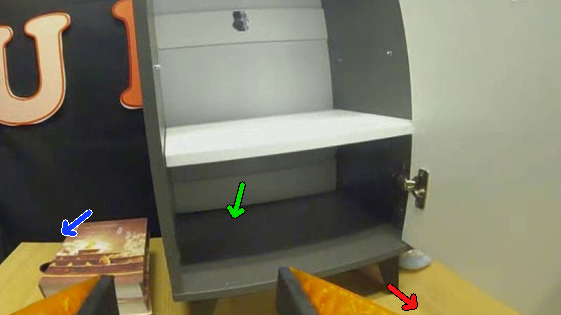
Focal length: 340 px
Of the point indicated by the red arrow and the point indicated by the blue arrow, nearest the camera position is the point indicated by the red arrow.
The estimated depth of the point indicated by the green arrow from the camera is 63 centimetres.
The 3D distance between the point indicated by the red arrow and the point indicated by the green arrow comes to 39 centimetres.
